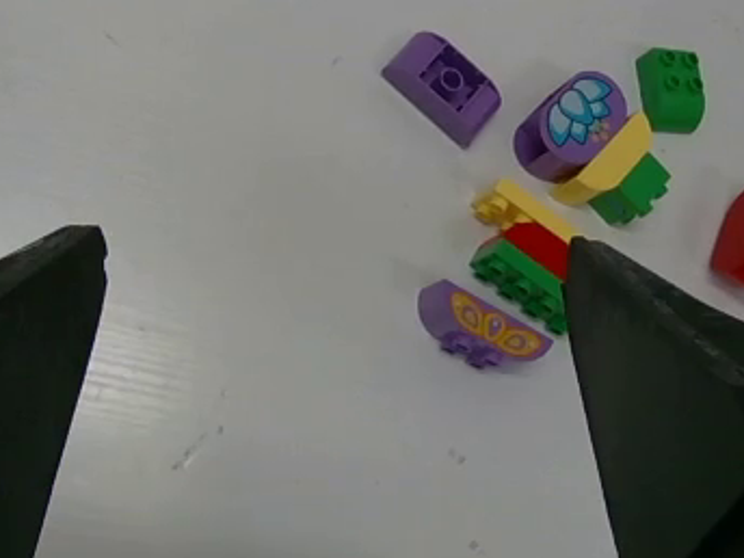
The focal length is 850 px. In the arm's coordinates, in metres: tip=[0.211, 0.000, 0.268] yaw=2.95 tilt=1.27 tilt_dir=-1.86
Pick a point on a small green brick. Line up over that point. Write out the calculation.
Small green brick: at (669, 72)
Going straight down, the gripper lands at: (170, 395)
Error right in the image ≈ 0.273 m
Error up in the image ≈ 0.196 m
Image right, in the arm's axes = (cos(yaw), sin(yaw)) = (cos(2.95), sin(2.95)) = (-0.982, 0.190)
Image up, in the arm's axes = (-sin(yaw), cos(yaw)) = (-0.190, -0.982)
Move = error right × image right + error up × image up = 0.273 × (-0.982, 0.190) + 0.196 × (-0.190, -0.982) = (-0.305, -0.141) m
Target = tip + move = (0.211, 0.000) + (-0.305, -0.141) = (-0.094, -0.141) m
Distance to move = √((-0.305)² + (-0.141)²) = 0.336 m
Lined up before moving (within 0.02 m)? 0.336 ≥ 0.02, so no
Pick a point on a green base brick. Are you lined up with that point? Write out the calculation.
Green base brick: at (639, 191)
Going straight down, the gripper lands at: (170, 395)
Error right in the image ≈ 0.235 m
Error up in the image ≈ 0.113 m
Image right, in the arm's axes = (cos(yaw), sin(yaw)) = (cos(2.95), sin(2.95)) = (-0.982, 0.190)
Image up, in the arm's axes = (-sin(yaw), cos(yaw)) = (-0.190, -0.982)
Move = error right × image right + error up × image up = 0.235 × (-0.982, 0.190) + 0.113 × (-0.190, -0.982) = (-0.252, -0.066) m
Target = tip + move = (0.211, 0.000) + (-0.252, -0.066) = (-0.041, -0.066) m
Distance to move = √((-0.252)² + (-0.066)²) = 0.260 m
Lined up (within 0.02 m)? 0.260 ≥ 0.02, so no
